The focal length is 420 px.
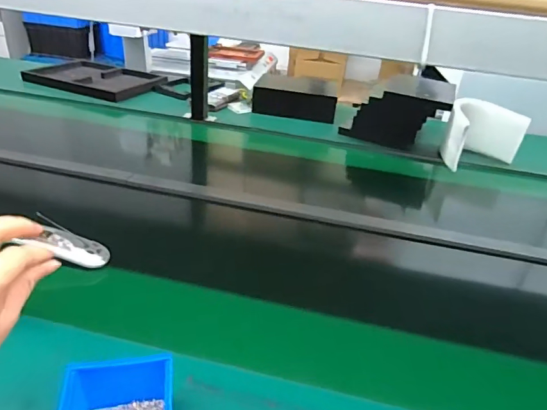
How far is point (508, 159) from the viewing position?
1.125 m

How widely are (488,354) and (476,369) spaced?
32 mm

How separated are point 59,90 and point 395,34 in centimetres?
140.4

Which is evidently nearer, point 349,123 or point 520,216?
point 349,123

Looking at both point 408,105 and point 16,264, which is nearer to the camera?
point 16,264

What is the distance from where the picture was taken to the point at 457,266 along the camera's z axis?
1957 millimetres

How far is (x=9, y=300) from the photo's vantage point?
27.7 cm

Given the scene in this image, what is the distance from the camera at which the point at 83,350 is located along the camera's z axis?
0.526 meters

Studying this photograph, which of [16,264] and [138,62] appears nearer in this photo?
[16,264]

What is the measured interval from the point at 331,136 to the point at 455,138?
14.07 inches

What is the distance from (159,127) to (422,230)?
4.195ft

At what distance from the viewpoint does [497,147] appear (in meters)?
1.139

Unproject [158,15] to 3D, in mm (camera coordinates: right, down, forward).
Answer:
(-95, -157, 343)

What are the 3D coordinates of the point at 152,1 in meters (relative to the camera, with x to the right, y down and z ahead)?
(-0.099, -0.166, 0.338)

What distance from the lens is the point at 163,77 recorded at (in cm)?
150.2

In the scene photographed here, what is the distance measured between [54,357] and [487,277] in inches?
70.47

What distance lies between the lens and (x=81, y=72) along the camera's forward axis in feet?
5.234

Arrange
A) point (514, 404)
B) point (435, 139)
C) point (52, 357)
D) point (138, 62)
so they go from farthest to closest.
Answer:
point (138, 62) > point (435, 139) > point (514, 404) > point (52, 357)

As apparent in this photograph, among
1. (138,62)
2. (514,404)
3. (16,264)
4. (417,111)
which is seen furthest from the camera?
(138,62)

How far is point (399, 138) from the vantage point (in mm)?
1193

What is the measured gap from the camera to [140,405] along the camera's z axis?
18.31 inches

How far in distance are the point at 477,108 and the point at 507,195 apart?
51.9 centimetres

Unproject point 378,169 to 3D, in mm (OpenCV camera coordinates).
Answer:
(319, -108, 1260)
